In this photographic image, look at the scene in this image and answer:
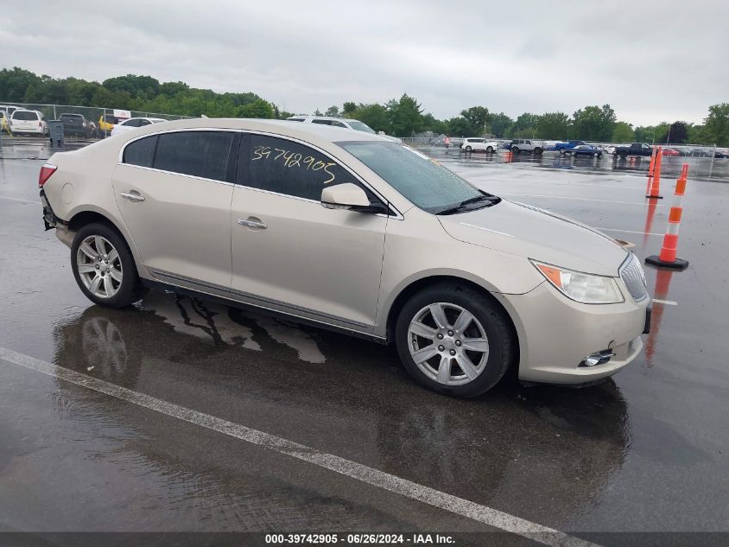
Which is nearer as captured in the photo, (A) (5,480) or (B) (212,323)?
(A) (5,480)

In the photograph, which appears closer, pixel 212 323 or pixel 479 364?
pixel 479 364

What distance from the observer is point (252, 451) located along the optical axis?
10.9 ft

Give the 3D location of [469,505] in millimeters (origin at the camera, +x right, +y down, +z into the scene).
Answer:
(509, 1128, 2915)

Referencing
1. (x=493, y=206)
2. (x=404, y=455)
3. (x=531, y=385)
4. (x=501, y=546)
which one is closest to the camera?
(x=501, y=546)

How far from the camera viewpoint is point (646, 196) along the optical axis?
16.2 m

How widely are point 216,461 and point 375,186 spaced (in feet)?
6.91

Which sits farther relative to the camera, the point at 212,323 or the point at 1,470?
the point at 212,323

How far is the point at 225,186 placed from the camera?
469 cm

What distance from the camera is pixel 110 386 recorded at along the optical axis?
4.02 meters

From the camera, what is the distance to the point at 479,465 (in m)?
3.29

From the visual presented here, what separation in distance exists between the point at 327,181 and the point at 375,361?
1.43 metres

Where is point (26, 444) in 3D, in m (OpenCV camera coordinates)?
(-1.85, 0.93, 3.28)

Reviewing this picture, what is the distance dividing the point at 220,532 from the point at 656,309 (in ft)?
16.7

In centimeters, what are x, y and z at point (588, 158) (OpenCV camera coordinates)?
(1875, -961, 5023)

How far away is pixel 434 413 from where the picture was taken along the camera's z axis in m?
3.84

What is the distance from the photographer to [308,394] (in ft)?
13.3

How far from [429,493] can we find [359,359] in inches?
69.8

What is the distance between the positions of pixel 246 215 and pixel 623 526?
10.4 ft

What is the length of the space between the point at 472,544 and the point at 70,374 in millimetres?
2983

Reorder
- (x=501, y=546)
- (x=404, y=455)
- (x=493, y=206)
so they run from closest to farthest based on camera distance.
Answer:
(x=501, y=546) < (x=404, y=455) < (x=493, y=206)

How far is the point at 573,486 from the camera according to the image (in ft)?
10.3

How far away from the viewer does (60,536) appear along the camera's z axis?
2.59 m
